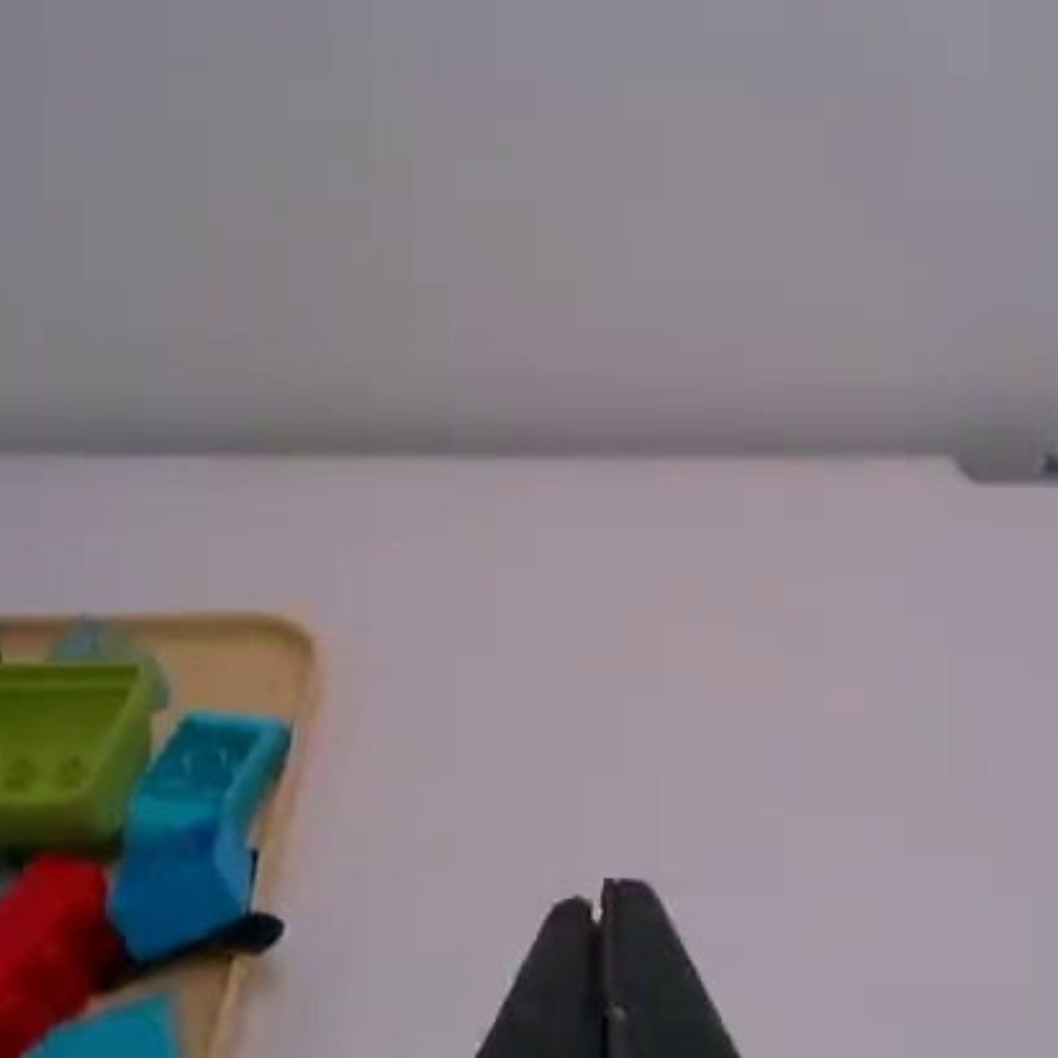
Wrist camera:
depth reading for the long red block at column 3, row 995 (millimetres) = 252
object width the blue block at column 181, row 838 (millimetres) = 40
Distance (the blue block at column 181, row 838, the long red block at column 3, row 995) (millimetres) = 60
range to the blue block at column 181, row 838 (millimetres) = 298
